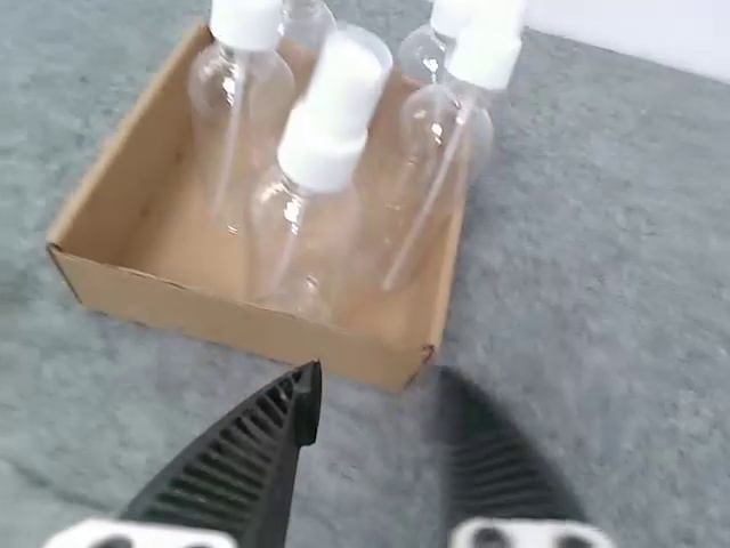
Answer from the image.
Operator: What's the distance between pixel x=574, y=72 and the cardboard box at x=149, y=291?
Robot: 367mm
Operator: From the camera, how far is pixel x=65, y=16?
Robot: 333mm
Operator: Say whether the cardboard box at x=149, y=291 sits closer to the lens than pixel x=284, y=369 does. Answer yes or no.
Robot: yes
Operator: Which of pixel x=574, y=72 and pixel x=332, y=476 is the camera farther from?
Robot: pixel x=574, y=72
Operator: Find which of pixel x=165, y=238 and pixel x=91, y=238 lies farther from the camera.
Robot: pixel x=165, y=238
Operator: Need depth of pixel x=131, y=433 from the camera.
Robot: 213mm
